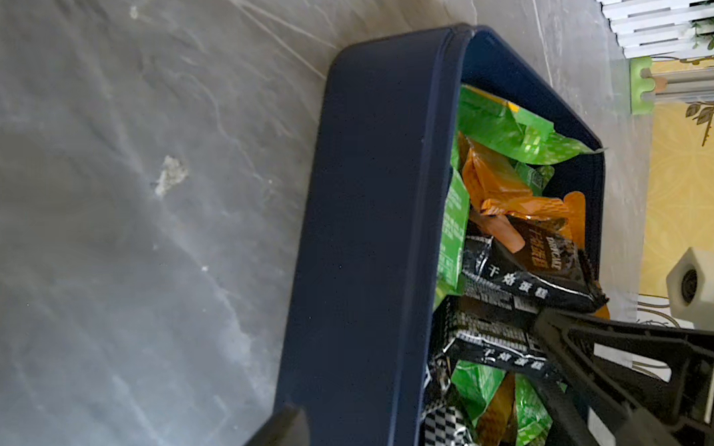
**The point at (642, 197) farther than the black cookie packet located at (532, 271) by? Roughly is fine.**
approximately 43 centimeters

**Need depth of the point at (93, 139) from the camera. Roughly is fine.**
approximately 13 centimeters

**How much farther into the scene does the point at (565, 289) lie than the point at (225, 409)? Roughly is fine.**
approximately 3 centimeters

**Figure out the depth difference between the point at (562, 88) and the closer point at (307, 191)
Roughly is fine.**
approximately 18 centimeters

